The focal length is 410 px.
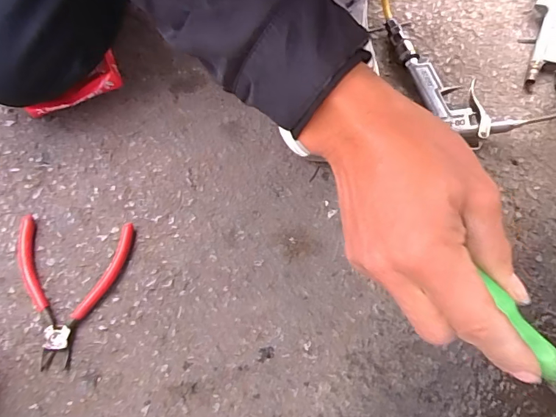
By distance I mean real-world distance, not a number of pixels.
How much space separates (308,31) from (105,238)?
1.016 feet

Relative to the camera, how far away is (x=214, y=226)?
17.06 inches

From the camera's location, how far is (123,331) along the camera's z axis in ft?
1.286

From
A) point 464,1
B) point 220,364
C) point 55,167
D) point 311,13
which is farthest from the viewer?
point 464,1

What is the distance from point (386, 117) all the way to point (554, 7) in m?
0.455

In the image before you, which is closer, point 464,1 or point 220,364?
point 220,364

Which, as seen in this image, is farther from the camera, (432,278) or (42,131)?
(42,131)

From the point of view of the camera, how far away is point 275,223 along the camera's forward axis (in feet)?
1.429

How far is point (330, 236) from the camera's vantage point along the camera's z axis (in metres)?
0.428

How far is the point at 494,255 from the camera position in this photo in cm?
21.9

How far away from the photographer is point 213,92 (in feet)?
1.627

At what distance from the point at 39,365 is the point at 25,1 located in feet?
1.071

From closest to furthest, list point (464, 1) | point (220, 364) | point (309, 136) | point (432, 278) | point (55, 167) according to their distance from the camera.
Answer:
point (432, 278) → point (309, 136) → point (220, 364) → point (55, 167) → point (464, 1)

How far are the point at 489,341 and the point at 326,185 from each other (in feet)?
0.884

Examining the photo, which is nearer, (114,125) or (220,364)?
(220,364)

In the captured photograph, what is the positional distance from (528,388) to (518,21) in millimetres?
440

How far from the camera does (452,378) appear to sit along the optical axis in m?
0.380

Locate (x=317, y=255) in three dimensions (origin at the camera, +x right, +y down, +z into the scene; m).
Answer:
(0.041, 0.048, 0.422)

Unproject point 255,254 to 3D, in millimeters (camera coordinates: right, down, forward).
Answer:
(-23, 47, 423)

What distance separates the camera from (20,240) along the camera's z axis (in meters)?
0.413

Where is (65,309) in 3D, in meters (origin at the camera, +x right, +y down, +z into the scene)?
(-0.207, 0.098, 0.399)

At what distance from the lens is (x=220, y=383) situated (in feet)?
1.237

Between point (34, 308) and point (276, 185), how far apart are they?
0.270 metres
